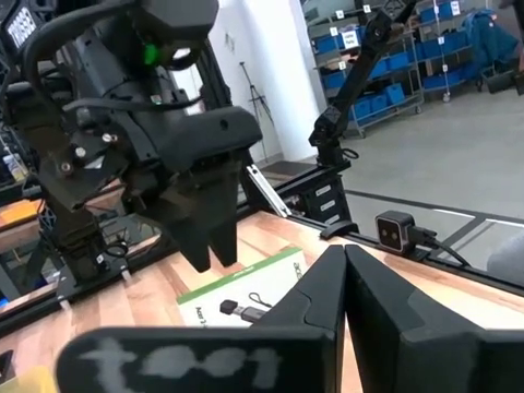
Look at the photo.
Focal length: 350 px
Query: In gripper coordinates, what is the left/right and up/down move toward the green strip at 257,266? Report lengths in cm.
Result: You'd move 6.3 cm to the left and 11.4 cm down.
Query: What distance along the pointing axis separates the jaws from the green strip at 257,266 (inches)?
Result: Roughly 7.4 in.
